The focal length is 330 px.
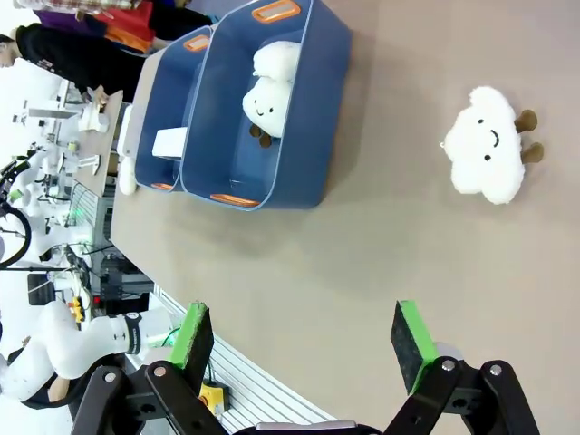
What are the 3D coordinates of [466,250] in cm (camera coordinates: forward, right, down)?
(28.3, 16.8, 2.6)

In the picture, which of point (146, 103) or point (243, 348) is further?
point (146, 103)

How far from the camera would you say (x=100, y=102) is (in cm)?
171.0

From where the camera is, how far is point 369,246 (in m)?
0.36

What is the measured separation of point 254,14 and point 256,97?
5.37 inches

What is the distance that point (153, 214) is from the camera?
72.5 centimetres

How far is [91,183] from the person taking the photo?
5.591 feet

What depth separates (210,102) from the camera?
45.6 cm

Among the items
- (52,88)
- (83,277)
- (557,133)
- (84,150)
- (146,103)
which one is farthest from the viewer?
(52,88)

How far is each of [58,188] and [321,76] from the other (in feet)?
11.22

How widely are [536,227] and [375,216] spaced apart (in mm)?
172

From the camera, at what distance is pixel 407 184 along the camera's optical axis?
32.9 cm

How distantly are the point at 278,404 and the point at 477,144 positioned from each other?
62.6 cm

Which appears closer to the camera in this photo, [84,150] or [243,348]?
[243,348]

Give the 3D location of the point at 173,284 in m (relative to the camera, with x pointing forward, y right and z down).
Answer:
(0.644, -0.243, 0.127)

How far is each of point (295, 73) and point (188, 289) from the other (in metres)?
0.46

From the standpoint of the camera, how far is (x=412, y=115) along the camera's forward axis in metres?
0.33

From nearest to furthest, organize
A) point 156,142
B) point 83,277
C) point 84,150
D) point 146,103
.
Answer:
1. point 156,142
2. point 146,103
3. point 83,277
4. point 84,150

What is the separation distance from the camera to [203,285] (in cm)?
56.8

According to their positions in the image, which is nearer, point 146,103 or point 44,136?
point 146,103

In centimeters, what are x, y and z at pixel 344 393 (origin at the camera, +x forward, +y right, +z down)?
(36.1, 6.6, 20.9)

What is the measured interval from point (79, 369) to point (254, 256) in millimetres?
588

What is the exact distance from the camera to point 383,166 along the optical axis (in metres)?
0.35
